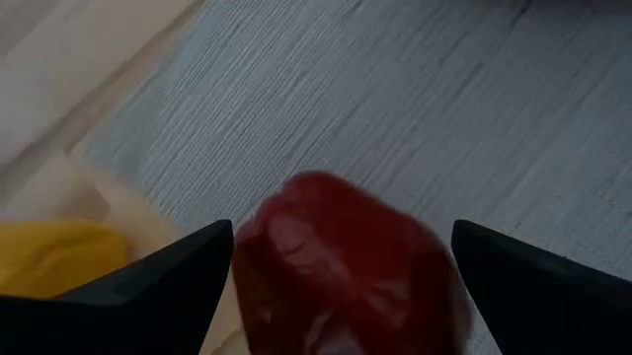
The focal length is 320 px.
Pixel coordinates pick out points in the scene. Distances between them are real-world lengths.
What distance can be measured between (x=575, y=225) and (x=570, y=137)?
0.150 feet

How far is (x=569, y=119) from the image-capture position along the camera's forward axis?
0.166 m

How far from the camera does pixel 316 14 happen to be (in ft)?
0.583

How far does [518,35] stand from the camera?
17.1cm

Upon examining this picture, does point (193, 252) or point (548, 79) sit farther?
point (548, 79)

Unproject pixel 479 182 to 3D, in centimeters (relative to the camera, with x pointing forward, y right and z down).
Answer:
(16.6, 8.4, 0.1)

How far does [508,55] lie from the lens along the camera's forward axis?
17.1cm

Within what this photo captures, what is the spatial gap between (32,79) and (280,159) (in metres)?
0.156

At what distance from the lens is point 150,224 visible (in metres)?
0.176

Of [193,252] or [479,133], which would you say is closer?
[193,252]

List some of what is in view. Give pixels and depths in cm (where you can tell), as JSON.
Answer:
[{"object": "grey mat", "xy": [415, 108], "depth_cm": 17.1}, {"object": "dark red fruit", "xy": [341, 261]}]

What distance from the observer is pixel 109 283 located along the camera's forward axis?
0.062 metres

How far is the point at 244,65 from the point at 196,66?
2.8 cm

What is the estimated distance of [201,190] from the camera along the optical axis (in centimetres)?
17.5

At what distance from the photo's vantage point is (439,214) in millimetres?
165

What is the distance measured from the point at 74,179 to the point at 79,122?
33 mm

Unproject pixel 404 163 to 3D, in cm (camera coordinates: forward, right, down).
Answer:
(17.0, 4.6, -0.9)

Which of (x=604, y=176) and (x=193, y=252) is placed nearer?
(x=193, y=252)
